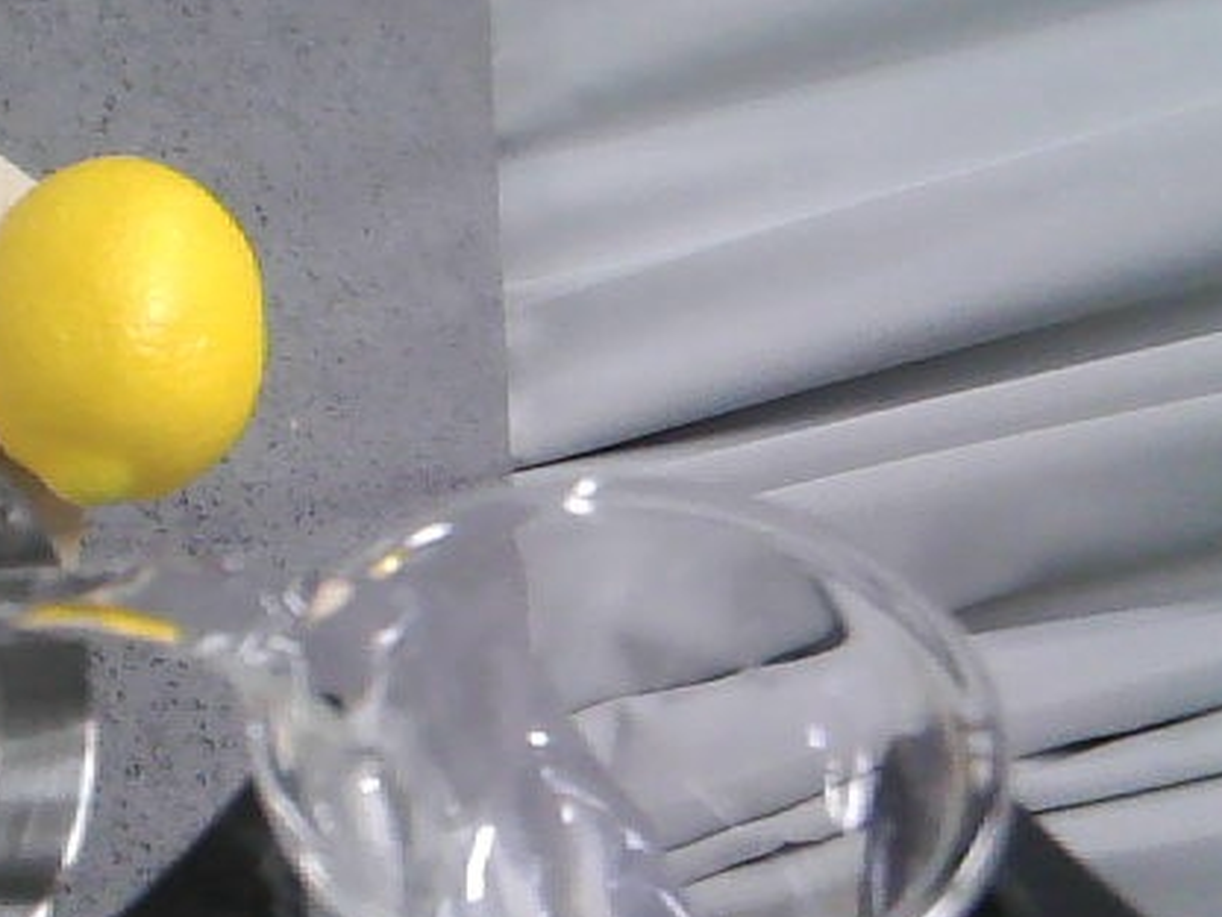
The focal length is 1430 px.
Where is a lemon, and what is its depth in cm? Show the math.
Location: (113, 295)
Edges: (114, 157), (114, 501)
Apparent size = 501 - 157 = 344 px
True size ≈ 8.0 cm
Depth = focal length × true size / apparent size = 1430 × 8.0 / 344 = 33.3 cm
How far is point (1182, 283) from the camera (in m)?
0.636
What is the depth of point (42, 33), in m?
0.420
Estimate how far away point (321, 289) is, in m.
0.556
